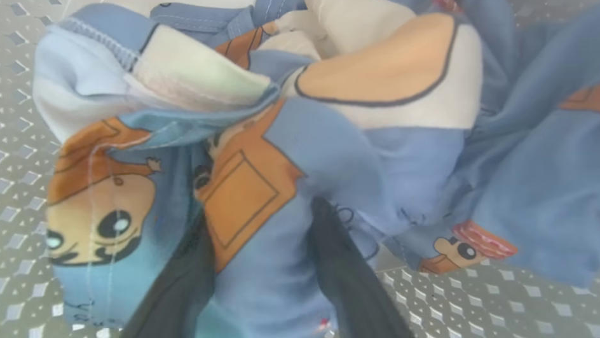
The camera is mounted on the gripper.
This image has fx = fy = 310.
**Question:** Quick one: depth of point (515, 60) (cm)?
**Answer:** It's about 9.9 centimetres away.

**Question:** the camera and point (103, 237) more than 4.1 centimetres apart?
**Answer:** Yes.

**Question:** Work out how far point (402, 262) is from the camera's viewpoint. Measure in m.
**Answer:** I'd estimate 0.188 metres.

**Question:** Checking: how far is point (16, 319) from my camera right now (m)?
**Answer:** Approximately 0.109 metres.

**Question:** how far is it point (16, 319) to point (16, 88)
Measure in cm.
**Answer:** Best guess: 8.9 centimetres.

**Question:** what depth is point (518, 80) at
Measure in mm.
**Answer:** I'd estimate 93 millimetres.

